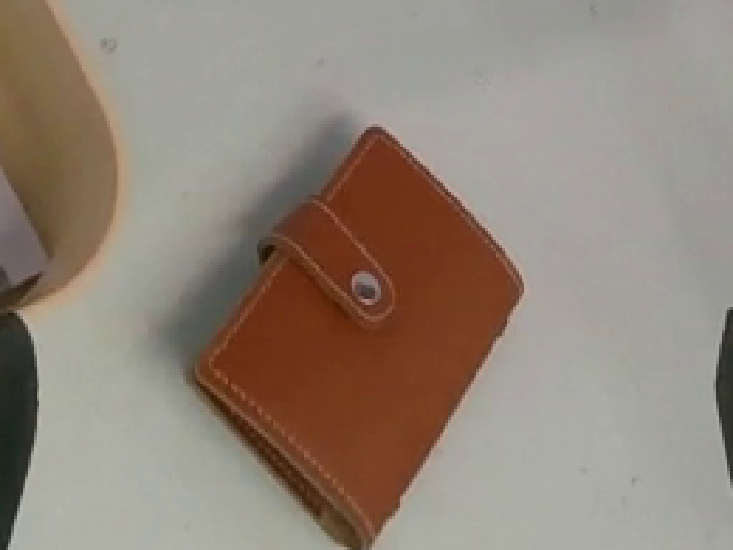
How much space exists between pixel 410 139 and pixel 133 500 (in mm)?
154

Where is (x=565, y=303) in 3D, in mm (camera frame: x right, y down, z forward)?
(71, 10, 433)

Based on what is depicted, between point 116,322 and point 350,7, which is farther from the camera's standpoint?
point 350,7

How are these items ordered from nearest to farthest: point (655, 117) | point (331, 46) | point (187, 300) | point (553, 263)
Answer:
point (187, 300)
point (331, 46)
point (553, 263)
point (655, 117)

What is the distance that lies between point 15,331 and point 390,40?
11.20 inches

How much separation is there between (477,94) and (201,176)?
0.401 ft

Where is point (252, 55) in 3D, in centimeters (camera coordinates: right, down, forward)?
(-3.5, -6.8, 37.2)

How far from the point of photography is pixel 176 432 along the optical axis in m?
0.330

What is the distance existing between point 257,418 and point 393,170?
93 mm

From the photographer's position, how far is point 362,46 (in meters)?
0.401

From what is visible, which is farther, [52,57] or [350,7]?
[350,7]

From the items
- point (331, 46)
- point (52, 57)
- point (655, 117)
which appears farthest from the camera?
point (655, 117)

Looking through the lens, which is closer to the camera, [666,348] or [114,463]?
[114,463]

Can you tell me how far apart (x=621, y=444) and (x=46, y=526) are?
0.214m

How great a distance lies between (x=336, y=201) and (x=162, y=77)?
62 mm

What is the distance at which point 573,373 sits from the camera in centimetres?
42.8

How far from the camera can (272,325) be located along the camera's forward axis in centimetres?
33.2

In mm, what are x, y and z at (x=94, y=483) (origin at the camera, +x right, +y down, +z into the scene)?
(-69, 53, 314)

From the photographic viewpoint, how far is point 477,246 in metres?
0.385

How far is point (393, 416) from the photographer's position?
1.147ft

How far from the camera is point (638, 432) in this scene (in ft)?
1.449

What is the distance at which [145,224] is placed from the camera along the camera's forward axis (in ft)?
1.108

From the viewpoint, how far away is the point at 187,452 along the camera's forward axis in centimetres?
33.1
